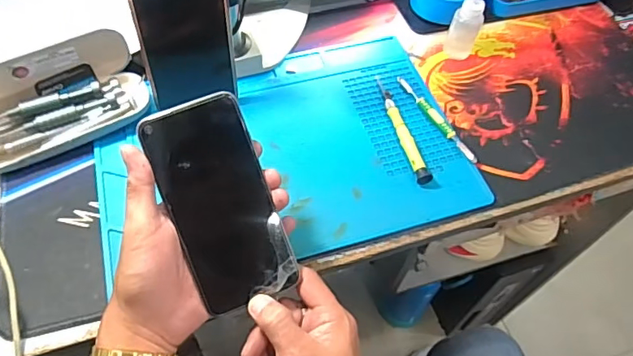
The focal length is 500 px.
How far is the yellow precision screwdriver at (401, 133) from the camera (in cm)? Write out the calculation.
Opposite edges: (377, 80), (427, 184)
Physical span across the line of sight: about 11.3 cm
Apparent span = sqrt((427 - 377)^2 + (184 - 80)^2) = 115 px
Depth = focal length * physical span / apparent span = 500 * 11.3 / 115 = 49.1 cm
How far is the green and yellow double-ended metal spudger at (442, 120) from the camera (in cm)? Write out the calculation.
Opposite edges: (399, 76), (476, 162)
Physical span across the line of sight: about 11.7 cm
Apparent span = sqrt((476 - 399)^2 + (162 - 76)^2) = 115 px
Depth = focal length * physical span / apparent span = 500 * 11.7 / 115 = 50.9 cm
